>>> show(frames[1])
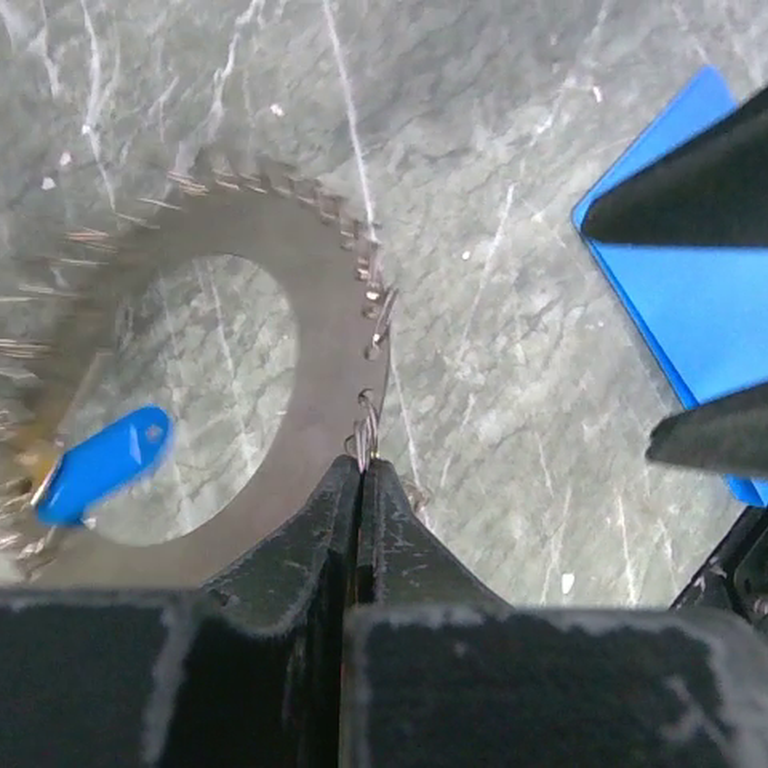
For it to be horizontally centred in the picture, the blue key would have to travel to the right.
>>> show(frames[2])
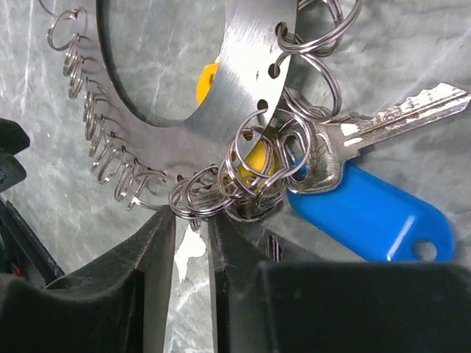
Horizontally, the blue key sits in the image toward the right.
